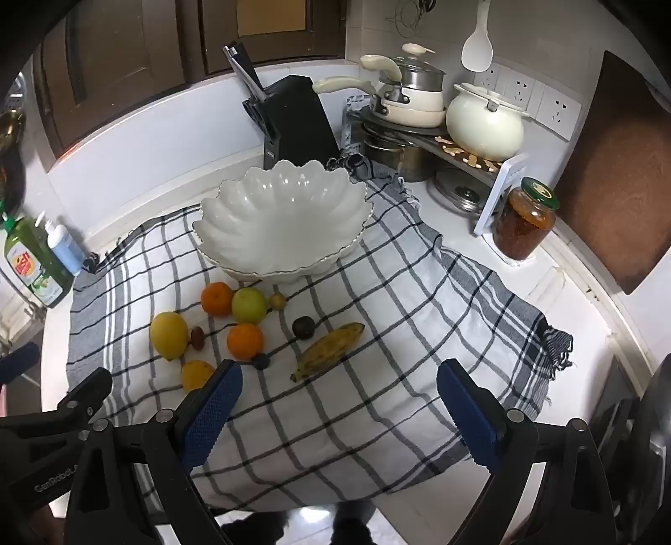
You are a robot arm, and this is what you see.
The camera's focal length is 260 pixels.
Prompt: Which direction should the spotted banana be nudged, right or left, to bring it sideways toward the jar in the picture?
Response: right

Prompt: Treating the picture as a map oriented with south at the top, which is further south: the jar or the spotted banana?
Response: the jar

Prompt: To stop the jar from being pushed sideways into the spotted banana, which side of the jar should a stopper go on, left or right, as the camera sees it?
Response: left

